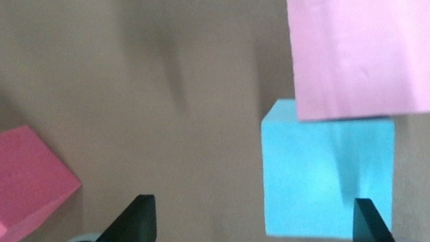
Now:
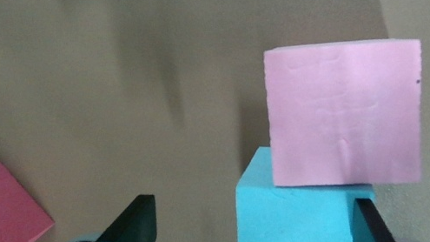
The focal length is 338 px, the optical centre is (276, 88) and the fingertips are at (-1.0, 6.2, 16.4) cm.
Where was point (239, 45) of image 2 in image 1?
[256, 2]
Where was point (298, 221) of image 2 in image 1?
[321, 155]
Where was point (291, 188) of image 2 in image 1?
[314, 122]
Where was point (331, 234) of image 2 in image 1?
[352, 167]
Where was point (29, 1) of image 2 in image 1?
out of view
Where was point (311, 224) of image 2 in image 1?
[333, 157]
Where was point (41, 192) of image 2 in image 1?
[68, 154]
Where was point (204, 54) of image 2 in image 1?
[222, 12]
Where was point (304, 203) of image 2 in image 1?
[327, 137]
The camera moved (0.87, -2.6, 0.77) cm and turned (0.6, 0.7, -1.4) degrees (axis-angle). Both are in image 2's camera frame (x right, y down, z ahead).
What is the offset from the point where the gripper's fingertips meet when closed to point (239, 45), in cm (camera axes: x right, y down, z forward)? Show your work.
Same point in image 1: (256, 2)
Lens distortion: small
Without the rotation = (256, 2) rotated by (-0.6, -0.7, 1.4) degrees = (254, 5)
Disparity in y = 5 - 45 = -40 px
Pixels from centre = 5 - 88 = -83 px
Depth = (focal length * move down - pixels from centre * move ahead) / disparity = (338 * (-2.6) - (-83) * 0.77) / (-40) = (-878.8 - (-63.91)) / (-40) = -814.89 / (-40) = 20.4 cm
Right of the camera = (x - centre x) * depth / focal length = (239 - 276) * 20.4 / 338 = -2.2 cm
Down from the camera = (y - centre y) * depth / focal length = (45 - 88) * 20.4 / 338 = -2.6 cm
Offset = (right, down, depth) - fingertips = (-2.2, -2.6, 20.4) - (-1.0, 6.2, 16.4) = (-1.2, -8.8, 4.0) cm
Between the fingers? no
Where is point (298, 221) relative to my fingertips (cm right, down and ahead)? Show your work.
Same point in image 1: (321, 155)
Lens distortion: small
Without the rotation = (321, 155) rotated by (-0.6, -0.7, 1.4) degrees = (315, 160)
Disparity in y = 160 - 221 = -61 px
Pixels from centre = 160 - 88 = 72 px
Depth = (focal length * move down - pixels from centre * move ahead) / disparity = (338 * (-2.6) - 72 * 0.77) / (-61) = (-878.8 - 55.44) / (-61) = -934.24 / (-61) = 15.3 cm
Right of the camera = (x - centre x) * depth / focal length = (298 - 276) * 15.3 / 338 = 1.0 cm
Down from the camera = (y - centre y) * depth / focal length = (221 - 88) * 15.3 / 338 = 6.0 cm
Offset = (right, down, depth) - fingertips = (1.0, 6.0, 15.3) - (-1.0, 6.2, 16.4) = (2.0, -0.2, -1.1) cm
Between the fingers? maybe
